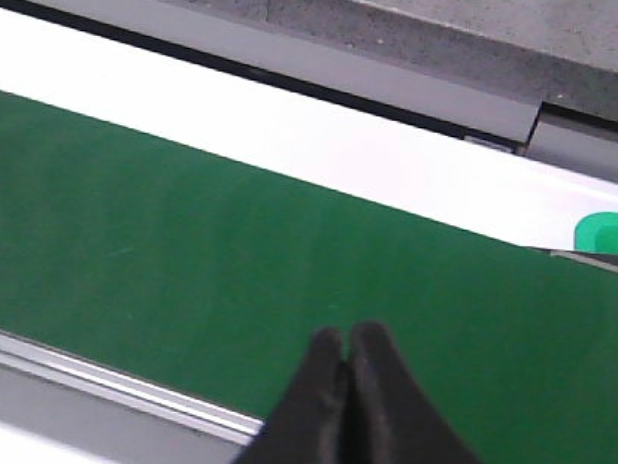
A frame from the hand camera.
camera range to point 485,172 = 55 cm.
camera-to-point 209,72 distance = 59 cm.
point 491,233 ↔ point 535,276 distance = 13 cm.
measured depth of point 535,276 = 38 cm.
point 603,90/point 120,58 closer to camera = Point 603,90.
